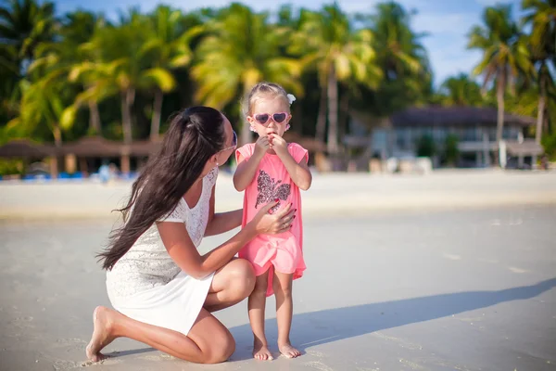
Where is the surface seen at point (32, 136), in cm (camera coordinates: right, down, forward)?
(-1467, -291, 3081)

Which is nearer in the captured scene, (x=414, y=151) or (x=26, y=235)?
(x=26, y=235)

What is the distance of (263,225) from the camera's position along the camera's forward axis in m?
2.49

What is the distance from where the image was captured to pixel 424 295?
3.89 m

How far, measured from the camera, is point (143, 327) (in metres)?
2.46

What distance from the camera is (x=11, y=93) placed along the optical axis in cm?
3519

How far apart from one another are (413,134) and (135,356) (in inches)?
1662

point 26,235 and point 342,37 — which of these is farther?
point 342,37

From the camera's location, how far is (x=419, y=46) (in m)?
37.7

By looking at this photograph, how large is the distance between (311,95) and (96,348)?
3451 centimetres

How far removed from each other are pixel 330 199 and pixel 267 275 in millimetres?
10393

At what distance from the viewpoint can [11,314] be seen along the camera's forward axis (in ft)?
11.5

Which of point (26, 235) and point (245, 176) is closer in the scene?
point (245, 176)

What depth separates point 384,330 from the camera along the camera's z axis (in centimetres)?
306

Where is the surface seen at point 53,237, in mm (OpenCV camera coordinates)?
(-3145, 733, 7203)

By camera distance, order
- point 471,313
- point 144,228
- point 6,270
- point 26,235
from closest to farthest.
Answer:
point 144,228
point 471,313
point 6,270
point 26,235

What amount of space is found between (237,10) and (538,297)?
2727 cm

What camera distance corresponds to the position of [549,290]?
3930mm

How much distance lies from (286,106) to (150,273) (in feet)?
3.58

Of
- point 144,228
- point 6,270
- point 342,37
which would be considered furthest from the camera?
point 342,37

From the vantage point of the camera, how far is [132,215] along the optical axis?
8.01ft

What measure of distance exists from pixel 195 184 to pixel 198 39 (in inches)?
1344

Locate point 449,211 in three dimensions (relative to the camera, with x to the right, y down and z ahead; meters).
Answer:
(3.42, 0.51, 10.23)
